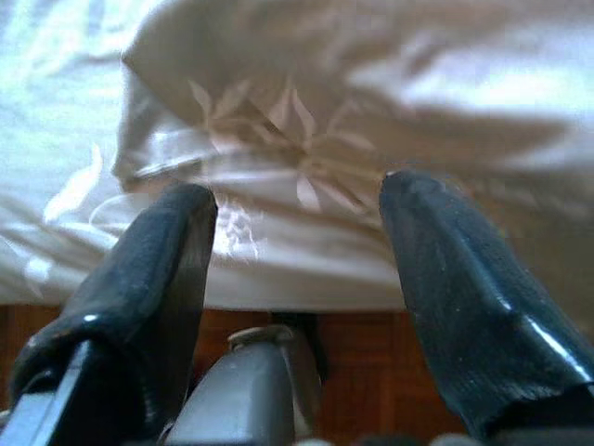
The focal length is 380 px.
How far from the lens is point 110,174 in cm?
26.7

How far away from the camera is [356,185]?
0.242 m

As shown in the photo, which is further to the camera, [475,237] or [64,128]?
[64,128]

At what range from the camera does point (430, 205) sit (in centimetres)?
7.3

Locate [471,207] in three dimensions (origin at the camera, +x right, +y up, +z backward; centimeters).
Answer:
(3.4, 0.2, -7.2)

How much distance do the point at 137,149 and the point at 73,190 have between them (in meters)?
0.061

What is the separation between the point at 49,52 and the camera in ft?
0.914

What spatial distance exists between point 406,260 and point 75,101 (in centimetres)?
28.3

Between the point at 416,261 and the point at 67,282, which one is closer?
the point at 416,261

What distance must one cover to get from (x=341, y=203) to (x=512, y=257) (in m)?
0.187

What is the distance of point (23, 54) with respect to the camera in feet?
0.925

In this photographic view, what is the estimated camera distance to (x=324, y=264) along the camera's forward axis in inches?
10.19

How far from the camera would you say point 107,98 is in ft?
0.881

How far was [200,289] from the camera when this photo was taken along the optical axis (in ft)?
0.271

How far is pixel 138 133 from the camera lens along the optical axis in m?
0.261

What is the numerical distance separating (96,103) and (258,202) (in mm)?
142

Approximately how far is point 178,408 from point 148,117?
22.8 centimetres

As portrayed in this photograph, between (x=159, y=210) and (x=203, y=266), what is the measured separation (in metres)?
0.018

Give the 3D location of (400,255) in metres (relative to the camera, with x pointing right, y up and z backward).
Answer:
(0.025, -0.008, -0.088)

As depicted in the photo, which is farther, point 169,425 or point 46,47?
point 46,47

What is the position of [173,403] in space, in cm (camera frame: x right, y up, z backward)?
(-2.2, -3.3, -6.8)
